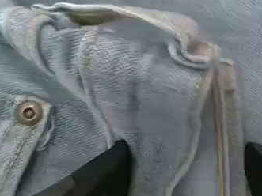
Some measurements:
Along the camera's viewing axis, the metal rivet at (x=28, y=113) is 4.6 inches out.
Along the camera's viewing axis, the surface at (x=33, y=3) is 5.0 inches out.
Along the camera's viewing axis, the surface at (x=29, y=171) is 4.5 inches out.
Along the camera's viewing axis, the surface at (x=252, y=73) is 4.1 inches out.
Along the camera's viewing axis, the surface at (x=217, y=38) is 4.3 inches out.
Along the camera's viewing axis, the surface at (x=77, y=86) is 4.2 inches out.
